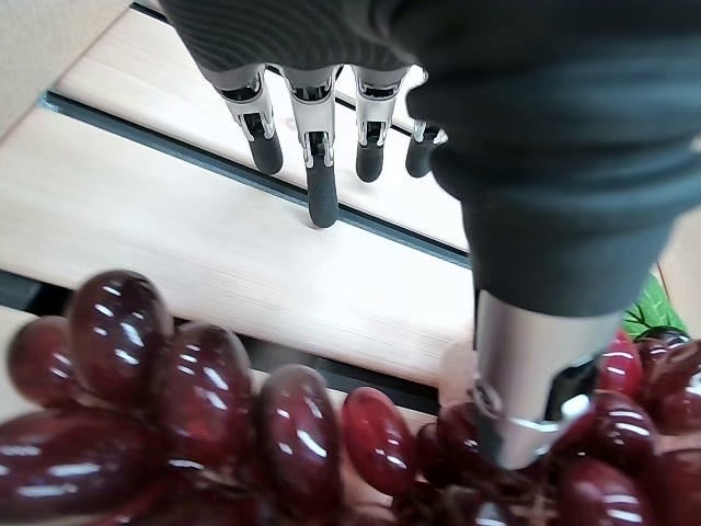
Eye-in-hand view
Q: From this vantage point, how far off is pixel (126,490)?
A: 7.5 centimetres
Q: What distance separates pixel (173,510) from the camera?
A: 7.6 centimetres
Q: How far is pixel (149,289) from me, looking through this camera?
A: 9.2 centimetres
Q: How far from pixel (126,490) is pixel (173,510)?
A: 1.1 centimetres
Q: What's the depth of pixel (655,460) in this frame?
A: 8.9 centimetres
Q: Distance of pixel (478,426) from the lens?
A: 8.9 centimetres
